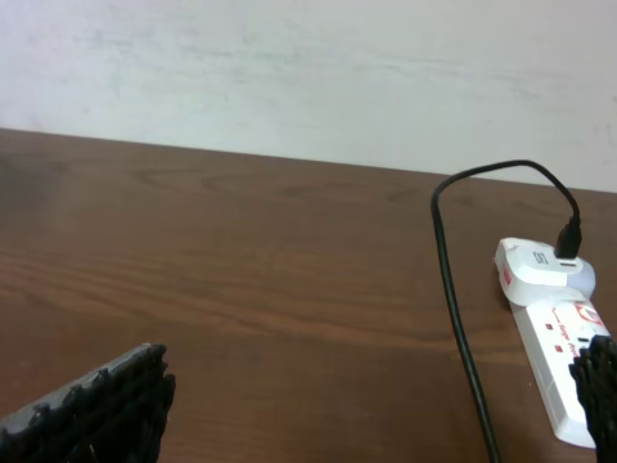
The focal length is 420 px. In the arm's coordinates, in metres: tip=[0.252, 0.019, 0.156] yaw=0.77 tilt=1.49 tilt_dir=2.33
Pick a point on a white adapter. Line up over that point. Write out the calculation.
White adapter: at (548, 283)
Going straight down, the gripper lands: below the picture
Offset right in the picture ≈ 0.152 m
Offset up in the picture ≈ 0.198 m
Picture right, in the arm's axes = (cos(yaw), sin(yaw)) = (cos(0.77), sin(0.77)) = (0.718, 0.696)
Picture up, in the arm's axes = (-sin(yaw), cos(yaw)) = (-0.696, 0.718)
Move = offset right × picture right + offset up × picture up = 0.152 × (0.718, 0.696) + 0.198 × (-0.696, 0.718) = (-0.029, 0.248) m
Goal = tip + move = (0.252, 0.019) + (-0.029, 0.248) = (0.223, 0.267) m
Length of the move = √((-0.029)² + 0.248²) = 0.250 m
Lined up to begin with (within 0.02 m)? 0.250 ≥ 0.02, so no
